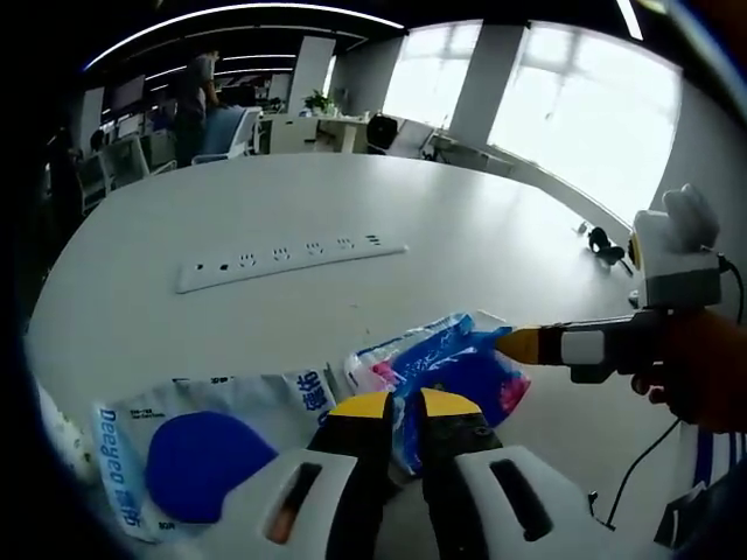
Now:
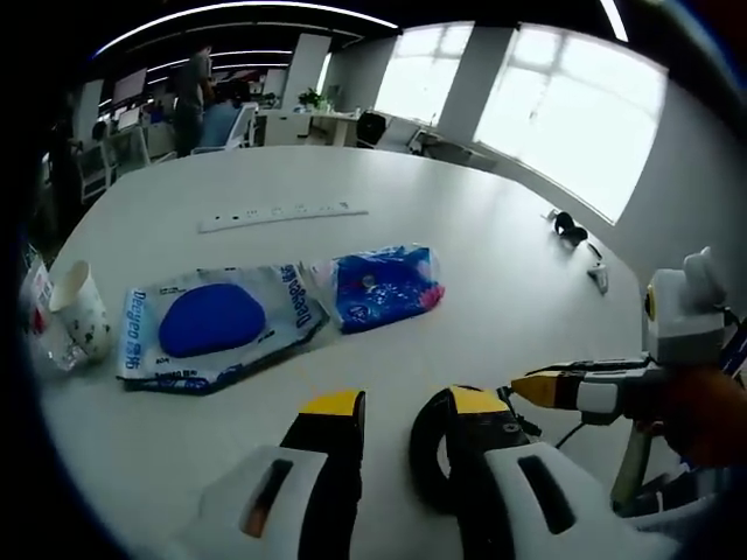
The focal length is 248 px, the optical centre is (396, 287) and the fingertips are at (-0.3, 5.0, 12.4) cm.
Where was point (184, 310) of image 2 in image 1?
[170, 450]
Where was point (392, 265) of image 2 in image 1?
[467, 362]
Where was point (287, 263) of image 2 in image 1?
[308, 368]
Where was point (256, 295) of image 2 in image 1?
[262, 429]
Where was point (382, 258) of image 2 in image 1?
[452, 353]
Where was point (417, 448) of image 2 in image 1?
out of view
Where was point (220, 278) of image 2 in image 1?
[206, 397]
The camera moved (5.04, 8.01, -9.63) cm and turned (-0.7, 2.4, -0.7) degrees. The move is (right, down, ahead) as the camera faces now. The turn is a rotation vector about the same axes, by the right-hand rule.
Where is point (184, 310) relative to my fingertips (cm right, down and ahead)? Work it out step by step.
Match in image 1: (170, 450)
Lens distortion: too large to triangulate
Depth ≈ 16.6 cm
Right of the camera ≈ -19.7 cm
Down from the camera ≈ 2.2 cm
Offset = (right, down, depth) − fingertips = (-19.7, 2.2, 16.6) − (-0.3, 5.0, 12.4) = (-19.4, -2.8, 4.2) cm
Would the fingertips close on that exact spot? no
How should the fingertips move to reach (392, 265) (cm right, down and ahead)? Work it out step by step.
Match in image 1: (467, 362)
Lens distortion: small
With the camera's turn undone = (467, 362) rotated by (0.7, -2.4, 0.7) degrees = (455, 359)
Shift in y = 359 − 265 = 94 px
Pixels from centre = 359 − 287 = 72 px
Depth = (focal length × move down − pixels from centre × move ahead) / shift = (248 × 8.01 − 72 × (-9.63)) / 94 = (1986.48 − (-693.36)) / 94 = 2679.84 / 94 = 28.5 cm
Right of the camera = (x − centre x) × depth / focal length = (392 − 396) × 28.5 / 248 = -0.5 cm
Down from the camera = (y − centre y) × depth / focal length = (265 − 287) × 28.5 / 248 = -2.5 cm
Offset = (right, down, depth) − fingertips = (-0.5, -2.5, 28.5) − (-0.3, 5.0, 12.4) = (-0.2, -7.5, 16.1) cm
Would the fingertips close on that exact spot? no
